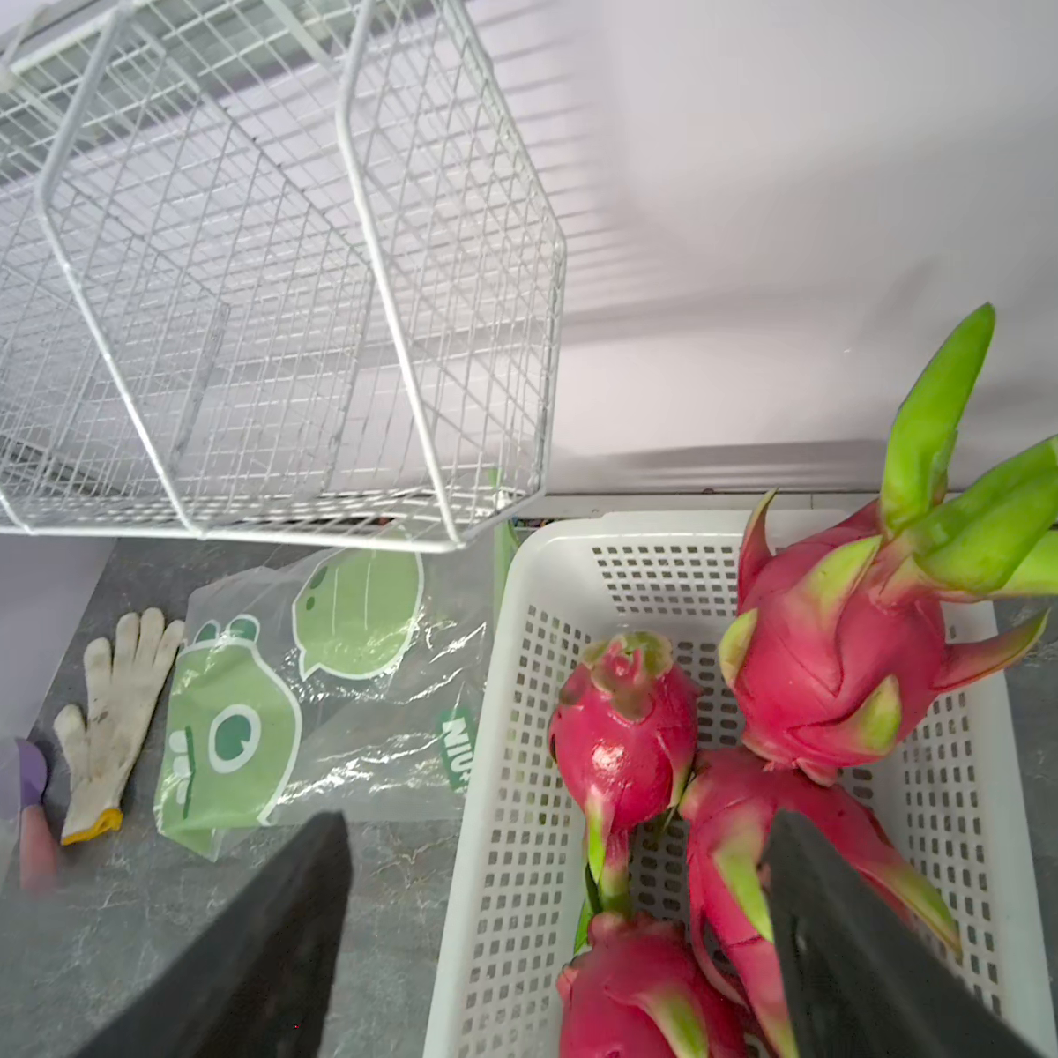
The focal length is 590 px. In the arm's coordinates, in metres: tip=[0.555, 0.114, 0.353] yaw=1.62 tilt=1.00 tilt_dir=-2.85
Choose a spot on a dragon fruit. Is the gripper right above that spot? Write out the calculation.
Dragon fruit: at (643, 1008)
Where the gripper would land: (720, 855)
Error right in the picture ~ -0.042 m
Error up in the picture ~ -0.058 m
Picture right, in the arm's axes = (cos(yaw), sin(yaw)) = (cos(1.62), sin(1.62)) = (-0.049, 0.999)
Picture up, in the arm's axes = (-sin(yaw), cos(yaw)) = (-0.999, -0.049)
Move = error right * picture right + error up * picture up = -0.042 * (-0.049, 0.999) + (-0.058) * (-0.999, -0.049) = (0.060, -0.039) m
New position = tip + move = (0.555, 0.114) + (0.060, -0.039) = (0.615, 0.075) m
Length of the move = sqrt(0.060**2 + (-0.039)**2) = 0.072 m
Lined up (within 0.02 m)? 0.072 >= 0.02, so no
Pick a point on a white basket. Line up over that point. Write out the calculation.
White basket: at (619, 570)
Where the gripper would land: (720, 855)
Error right in the picture ~ -0.049 m
Error up in the picture ~ 0.156 m
Picture right, in the arm's axes = (cos(yaw), sin(yaw)) = (cos(1.62), sin(1.62)) = (-0.049, 0.999)
Picture up, in the arm's axes = (-sin(yaw), cos(yaw)) = (-0.999, -0.049)
Move = error right * picture right + error up * picture up = -0.049 * (-0.049, 0.999) + 0.156 * (-0.999, -0.049) = (-0.153, -0.057) m
New position = tip + move = (0.555, 0.114) + (-0.153, -0.057) = (0.402, 0.057) m
Length of the move = sqrt((-0.153)**2 + (-0.057)**2) = 0.163 m
Already lined up (within 0.02 m)? 0.163 >= 0.02, so no
